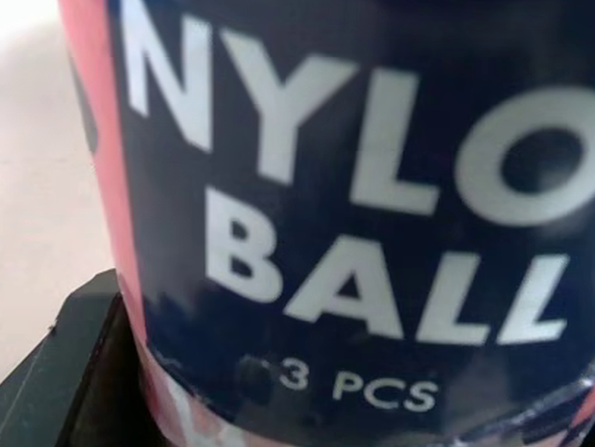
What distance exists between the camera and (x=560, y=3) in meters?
0.04

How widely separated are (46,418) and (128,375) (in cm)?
1.3

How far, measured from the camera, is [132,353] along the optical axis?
7.2 centimetres

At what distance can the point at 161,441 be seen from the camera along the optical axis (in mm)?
70

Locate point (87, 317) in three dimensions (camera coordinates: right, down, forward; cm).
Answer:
(-2.5, 1.1, 6.9)

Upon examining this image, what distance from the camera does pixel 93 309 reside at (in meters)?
0.07

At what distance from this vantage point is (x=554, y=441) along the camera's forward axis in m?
0.06

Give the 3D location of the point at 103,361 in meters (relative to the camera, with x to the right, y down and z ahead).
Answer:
(-0.022, 0.016, 0.065)

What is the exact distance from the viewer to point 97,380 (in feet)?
0.21

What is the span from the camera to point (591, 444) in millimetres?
67

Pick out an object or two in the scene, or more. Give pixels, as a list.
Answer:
- tube (405, 164)

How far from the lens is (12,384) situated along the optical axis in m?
0.06
